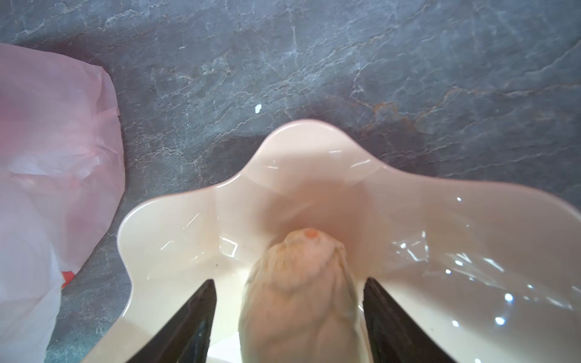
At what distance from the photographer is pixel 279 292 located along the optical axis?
88mm

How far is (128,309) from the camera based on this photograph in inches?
4.54

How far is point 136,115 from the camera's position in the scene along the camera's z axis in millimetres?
195

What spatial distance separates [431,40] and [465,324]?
17.5cm

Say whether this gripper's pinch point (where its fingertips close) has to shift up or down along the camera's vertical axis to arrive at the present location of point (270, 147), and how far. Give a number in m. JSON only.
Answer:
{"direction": "up", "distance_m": 0.063}

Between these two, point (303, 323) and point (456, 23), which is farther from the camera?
point (456, 23)

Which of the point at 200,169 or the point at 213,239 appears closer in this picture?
the point at 213,239

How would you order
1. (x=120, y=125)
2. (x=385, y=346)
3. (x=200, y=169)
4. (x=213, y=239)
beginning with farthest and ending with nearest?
(x=120, y=125), (x=200, y=169), (x=213, y=239), (x=385, y=346)

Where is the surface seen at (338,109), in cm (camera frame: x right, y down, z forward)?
(4.0, -4.8, 15.6)

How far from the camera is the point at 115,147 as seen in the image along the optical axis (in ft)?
0.627

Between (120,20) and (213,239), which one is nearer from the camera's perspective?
(213,239)

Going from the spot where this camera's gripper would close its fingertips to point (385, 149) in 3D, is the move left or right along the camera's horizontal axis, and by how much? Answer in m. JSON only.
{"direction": "right", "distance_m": 0.072}

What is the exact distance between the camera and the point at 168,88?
0.623 feet

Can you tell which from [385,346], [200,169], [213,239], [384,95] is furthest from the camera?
[200,169]

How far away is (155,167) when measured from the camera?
0.185m

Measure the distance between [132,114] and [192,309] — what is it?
0.620 ft

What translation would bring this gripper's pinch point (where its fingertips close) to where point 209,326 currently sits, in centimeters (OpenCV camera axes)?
(-3.5, 1.5, 0.1)

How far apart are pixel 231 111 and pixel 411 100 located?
140 millimetres

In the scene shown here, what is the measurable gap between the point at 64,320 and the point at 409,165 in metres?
0.323

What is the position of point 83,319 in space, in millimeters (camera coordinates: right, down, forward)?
(-183, 122, 184)

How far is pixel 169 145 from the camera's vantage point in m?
0.184

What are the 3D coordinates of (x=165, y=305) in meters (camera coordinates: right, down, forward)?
(-0.074, 0.074, 0.124)

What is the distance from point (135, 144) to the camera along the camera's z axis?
7.55 inches

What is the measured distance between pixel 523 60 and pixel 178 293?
263 millimetres

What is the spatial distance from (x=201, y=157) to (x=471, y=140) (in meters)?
0.201

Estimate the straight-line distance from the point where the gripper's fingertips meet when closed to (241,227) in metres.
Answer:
0.046

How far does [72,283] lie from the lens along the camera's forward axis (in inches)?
7.50
